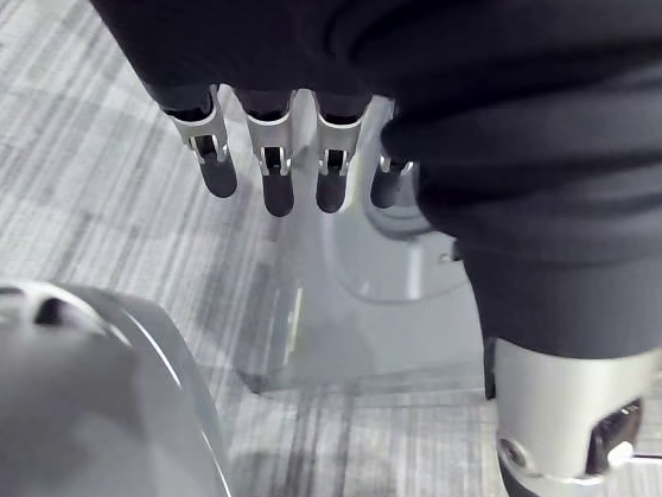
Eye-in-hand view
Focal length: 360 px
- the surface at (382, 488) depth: 58.1 centimetres.
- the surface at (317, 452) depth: 56.2 centimetres.
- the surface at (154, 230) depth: 58.5 centimetres.
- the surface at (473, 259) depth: 7.0 centimetres.
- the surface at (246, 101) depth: 10.5 centimetres.
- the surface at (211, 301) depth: 58.2 centimetres.
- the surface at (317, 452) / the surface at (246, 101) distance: 58.6 centimetres.
